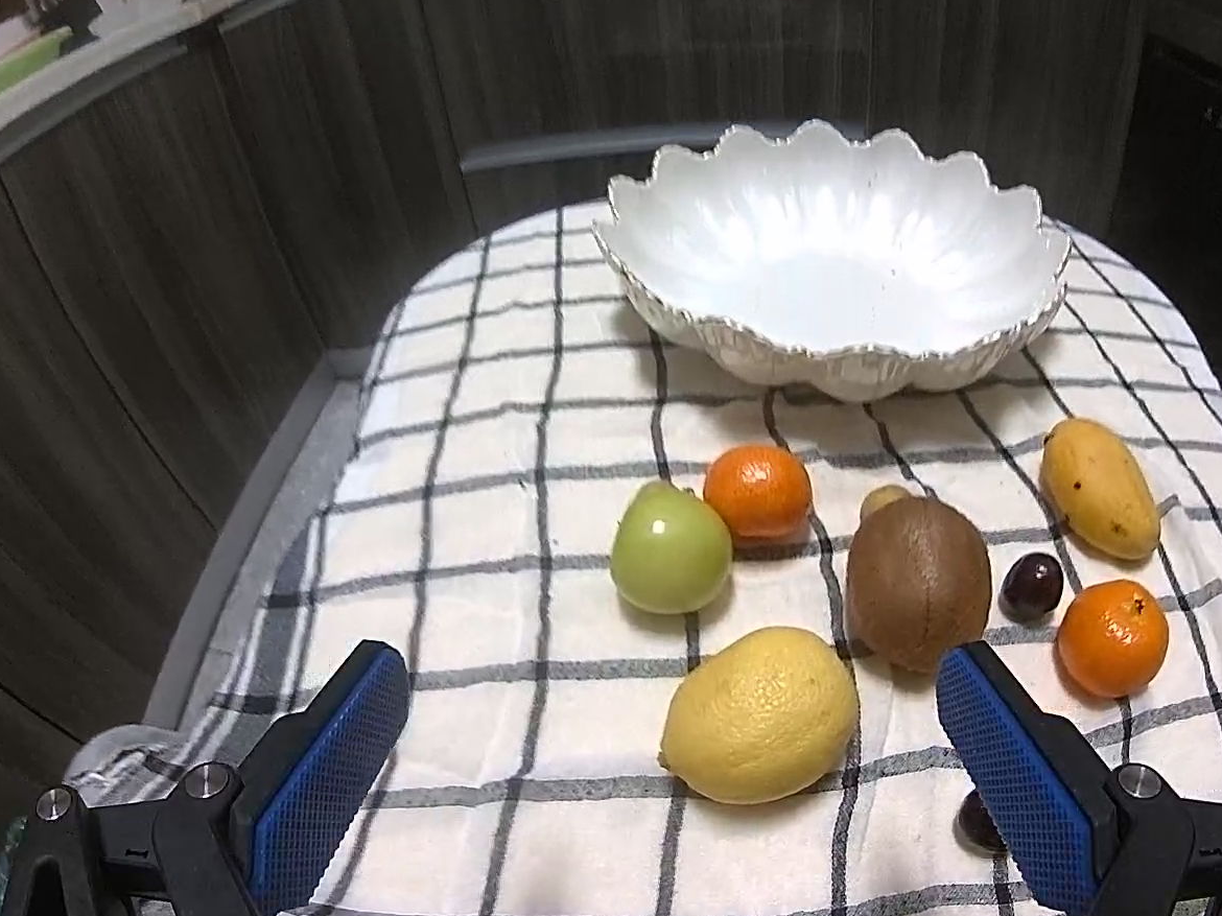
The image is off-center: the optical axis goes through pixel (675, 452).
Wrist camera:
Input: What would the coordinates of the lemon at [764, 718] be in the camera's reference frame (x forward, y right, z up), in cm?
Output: (17.2, 2.6, -7.2)
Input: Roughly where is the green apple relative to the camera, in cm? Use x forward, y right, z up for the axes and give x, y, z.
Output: (23.0, -0.1, -3.2)
